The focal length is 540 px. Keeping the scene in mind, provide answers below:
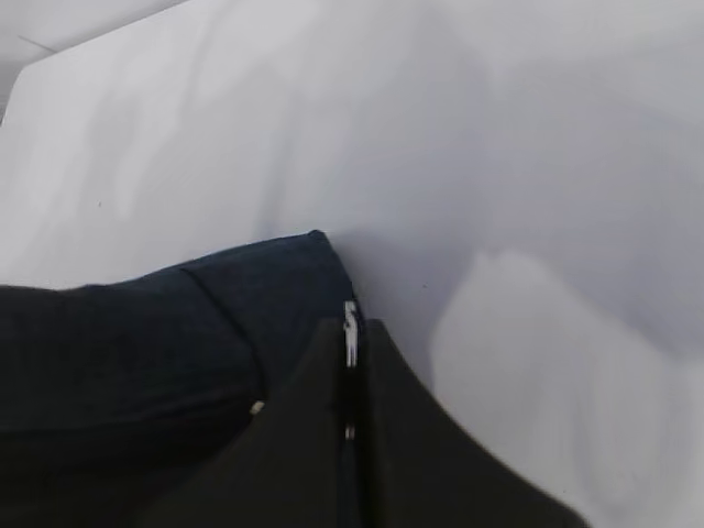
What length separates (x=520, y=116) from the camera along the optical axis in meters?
0.182

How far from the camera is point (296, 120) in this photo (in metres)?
0.263

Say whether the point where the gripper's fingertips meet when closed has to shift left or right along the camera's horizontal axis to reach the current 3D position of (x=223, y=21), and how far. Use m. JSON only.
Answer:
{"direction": "left", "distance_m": 0.078}

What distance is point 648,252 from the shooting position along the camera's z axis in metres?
0.148

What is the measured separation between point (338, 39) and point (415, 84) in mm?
58

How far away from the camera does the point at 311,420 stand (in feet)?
0.260

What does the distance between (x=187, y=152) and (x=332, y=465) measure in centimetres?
28.9

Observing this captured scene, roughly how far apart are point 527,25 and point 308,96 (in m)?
0.109

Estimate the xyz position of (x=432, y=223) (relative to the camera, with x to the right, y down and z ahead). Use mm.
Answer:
(29, -7, 197)

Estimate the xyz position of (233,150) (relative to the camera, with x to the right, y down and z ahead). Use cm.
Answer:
(-6.6, -5.1, 29.4)

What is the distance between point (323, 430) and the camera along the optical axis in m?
0.077

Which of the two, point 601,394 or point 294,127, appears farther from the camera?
point 294,127

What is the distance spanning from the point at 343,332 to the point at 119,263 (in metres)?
0.293

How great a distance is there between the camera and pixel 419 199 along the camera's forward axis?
0.666ft

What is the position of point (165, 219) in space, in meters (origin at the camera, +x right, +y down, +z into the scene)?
(-0.115, -0.015, 0.329)

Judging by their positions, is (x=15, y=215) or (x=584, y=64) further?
(x=15, y=215)

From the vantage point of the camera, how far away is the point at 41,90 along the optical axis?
21.77 inches

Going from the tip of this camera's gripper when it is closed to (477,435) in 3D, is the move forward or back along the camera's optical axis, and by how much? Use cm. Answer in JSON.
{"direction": "forward", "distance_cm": 4.9}

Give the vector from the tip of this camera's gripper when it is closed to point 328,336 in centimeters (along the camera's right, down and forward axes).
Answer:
(-0.4, -0.7, -1.4)

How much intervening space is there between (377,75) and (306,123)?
0.145ft

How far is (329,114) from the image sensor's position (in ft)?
0.810

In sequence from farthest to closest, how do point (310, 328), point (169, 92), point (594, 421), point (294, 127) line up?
point (169, 92) → point (294, 127) → point (310, 328) → point (594, 421)

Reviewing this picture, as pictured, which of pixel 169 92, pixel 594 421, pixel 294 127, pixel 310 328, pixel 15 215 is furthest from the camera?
pixel 15 215

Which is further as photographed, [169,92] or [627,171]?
[169,92]

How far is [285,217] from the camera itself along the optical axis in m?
0.254

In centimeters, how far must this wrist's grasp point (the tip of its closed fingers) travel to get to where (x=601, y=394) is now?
7.6

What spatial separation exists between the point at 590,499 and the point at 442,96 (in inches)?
5.57
